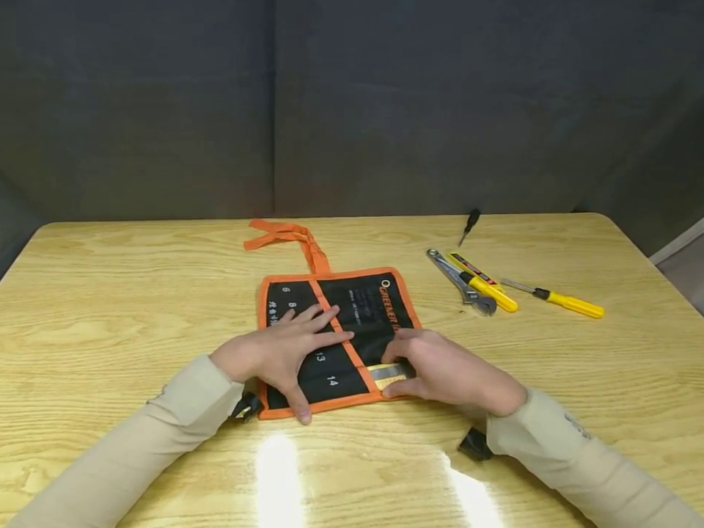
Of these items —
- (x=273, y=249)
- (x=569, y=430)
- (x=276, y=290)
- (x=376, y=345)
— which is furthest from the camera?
(x=273, y=249)

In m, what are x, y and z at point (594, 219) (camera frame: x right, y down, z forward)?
(0.434, -0.089, 0.669)

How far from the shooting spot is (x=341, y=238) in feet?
1.938

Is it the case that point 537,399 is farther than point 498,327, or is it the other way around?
point 498,327

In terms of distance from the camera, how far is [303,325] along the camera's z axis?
414 mm

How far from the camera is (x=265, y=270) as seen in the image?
1.734 ft

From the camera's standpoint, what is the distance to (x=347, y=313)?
48.7cm

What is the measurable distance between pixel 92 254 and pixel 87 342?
0.590ft

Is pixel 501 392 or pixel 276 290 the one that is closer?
pixel 501 392

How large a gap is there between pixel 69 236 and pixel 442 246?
1.993 ft

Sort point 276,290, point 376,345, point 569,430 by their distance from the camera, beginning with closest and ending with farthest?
point 569,430 < point 376,345 < point 276,290

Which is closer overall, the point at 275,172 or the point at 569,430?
the point at 569,430

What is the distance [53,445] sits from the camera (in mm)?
358

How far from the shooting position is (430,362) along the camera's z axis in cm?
35.3

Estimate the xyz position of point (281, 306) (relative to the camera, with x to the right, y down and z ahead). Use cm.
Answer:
(-9.6, 6.5, 48.4)

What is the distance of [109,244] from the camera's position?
555mm

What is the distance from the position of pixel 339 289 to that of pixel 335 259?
0.066 metres

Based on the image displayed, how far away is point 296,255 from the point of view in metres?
0.553

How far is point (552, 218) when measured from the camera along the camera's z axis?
2.176ft

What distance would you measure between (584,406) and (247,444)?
0.379 m

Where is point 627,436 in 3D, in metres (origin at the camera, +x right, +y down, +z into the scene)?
(0.297, 0.208, 0.407)

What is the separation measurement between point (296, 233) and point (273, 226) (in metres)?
0.046

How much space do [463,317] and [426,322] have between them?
0.053 metres
